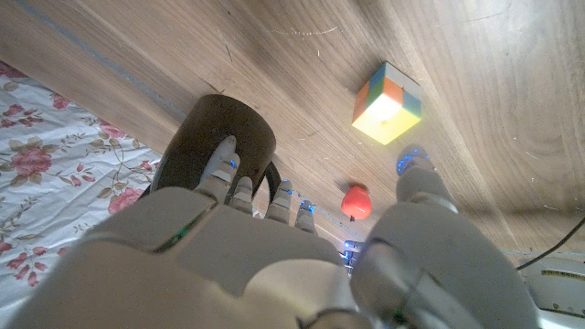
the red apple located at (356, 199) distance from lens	15 inches
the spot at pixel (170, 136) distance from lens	19 inches
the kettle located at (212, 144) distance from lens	11 inches
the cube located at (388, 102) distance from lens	8 inches
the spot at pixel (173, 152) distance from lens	11 inches
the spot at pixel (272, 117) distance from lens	13 inches
